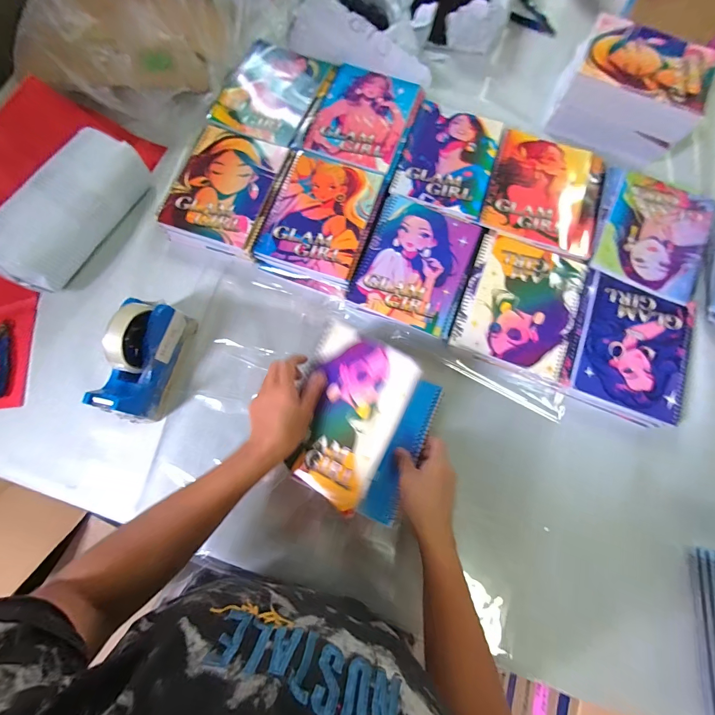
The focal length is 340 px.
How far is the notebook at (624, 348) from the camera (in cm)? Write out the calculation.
Edge pixels: (647, 293), (617, 412)
Real size ~ 18.2 cm
Size in pixels = sqrt((647 - 617)**2 + (412 - 293)**2) = 123 px
Distance from the camera = focal length * real size / size in pixels = 340 * 18.2 / 123 = 50.3 cm
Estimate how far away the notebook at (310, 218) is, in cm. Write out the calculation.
Edge pixels: (339, 162), (296, 273)
Real size ~ 18.7 cm
Size in pixels = sqrt((339 - 296)**2 + (273 - 162)**2) = 119 px
Distance from the camera = focal length * real size / size in pixels = 340 * 18.7 / 119 = 53.4 cm
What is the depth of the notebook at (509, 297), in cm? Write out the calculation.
Edge pixels: (545, 249), (506, 367)
Real size ~ 18.5 cm
Size in pixels = sqrt((545 - 506)**2 + (367 - 249)**2) = 124 px
Distance from the camera = focal length * real size / size in pixels = 340 * 18.5 / 124 = 50.7 cm
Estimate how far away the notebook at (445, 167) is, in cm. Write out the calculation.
Edge pixels: (465, 112), (436, 207)
Real size ~ 16.5 cm
Size in pixels = sqrt((465 - 436)**2 + (207 - 112)**2) = 99 px
Distance from the camera = focal length * real size / size in pixels = 340 * 16.5 / 99 = 56.7 cm
